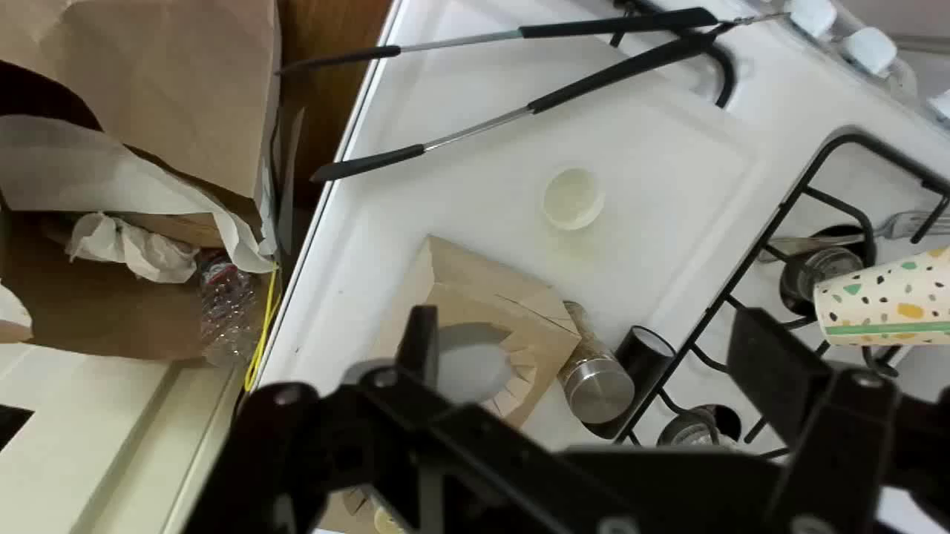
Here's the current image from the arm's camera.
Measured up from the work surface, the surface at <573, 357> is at 7 cm.
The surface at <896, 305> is 3 cm above the work surface.
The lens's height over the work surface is 36 cm.
